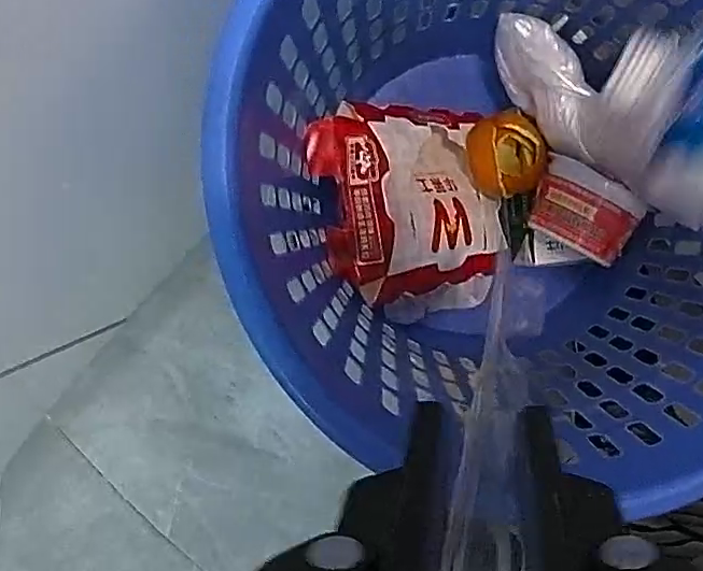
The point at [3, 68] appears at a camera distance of 0.165 m.
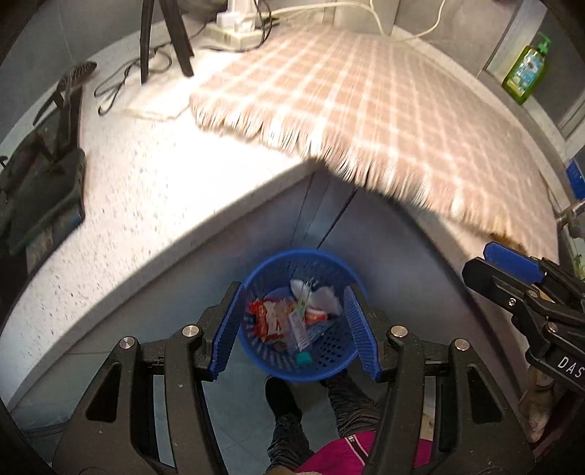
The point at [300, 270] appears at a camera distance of 0.507 m.
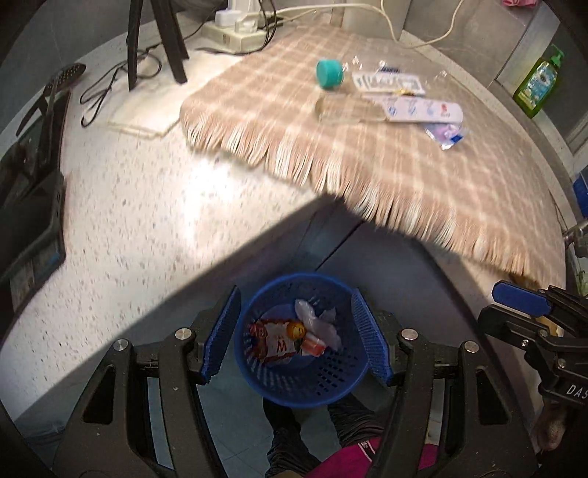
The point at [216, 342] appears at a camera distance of 0.077 m.
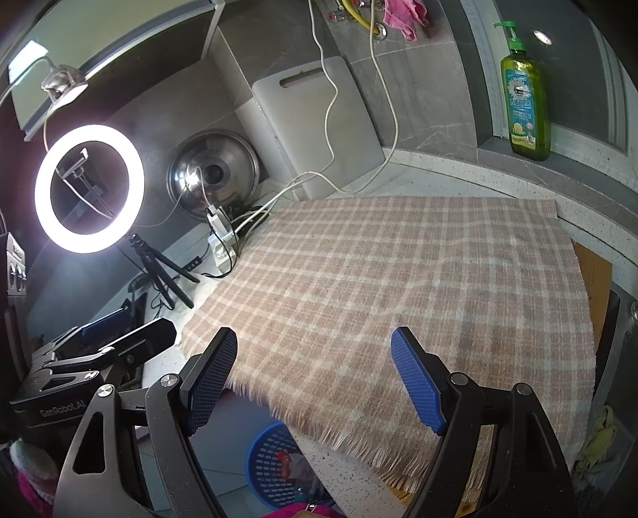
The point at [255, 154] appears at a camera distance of 0.746 m.
